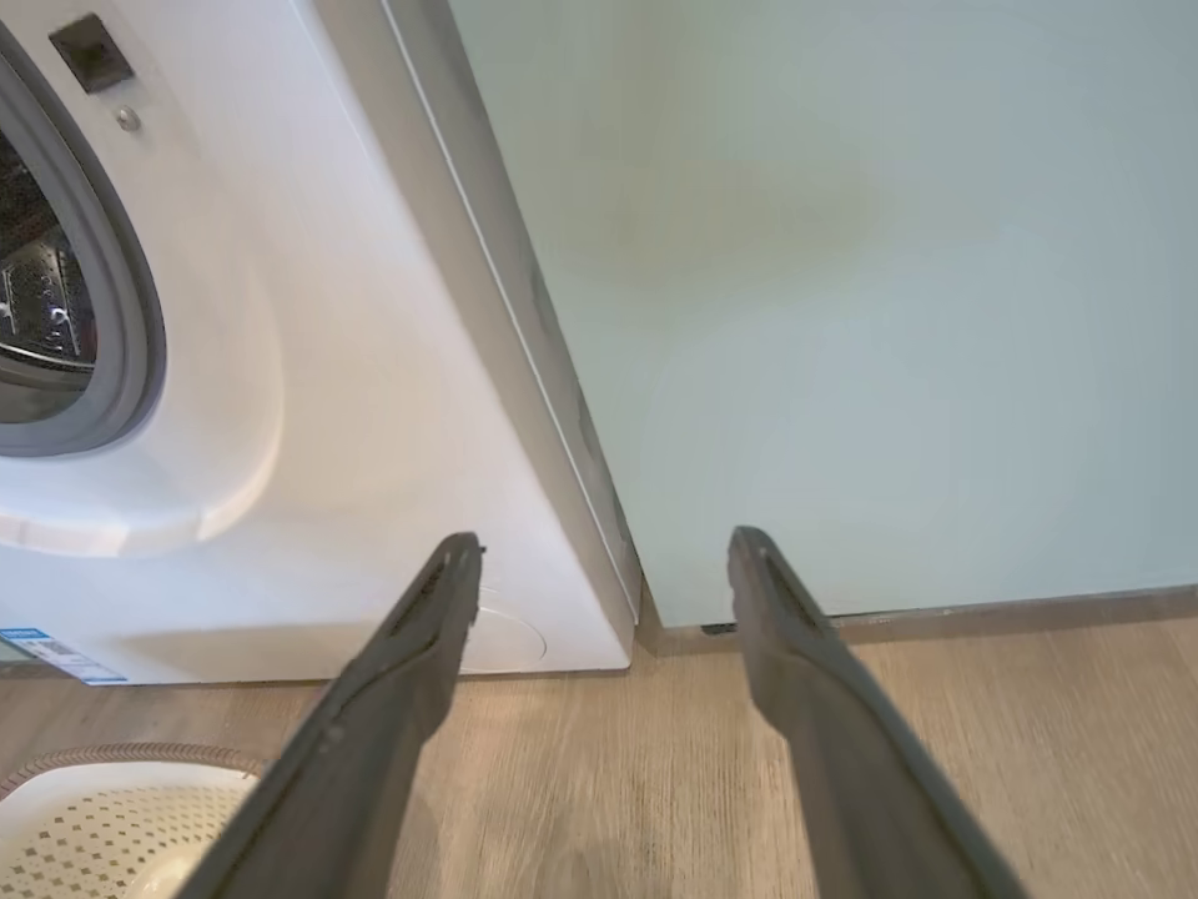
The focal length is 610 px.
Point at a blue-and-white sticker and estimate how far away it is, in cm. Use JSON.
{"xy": [58, 652], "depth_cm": 57.9}
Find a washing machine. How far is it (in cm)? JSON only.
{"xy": [326, 375], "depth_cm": 28.3}
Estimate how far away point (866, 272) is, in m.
0.235
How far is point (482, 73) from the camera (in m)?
0.192
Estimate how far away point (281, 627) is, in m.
0.486
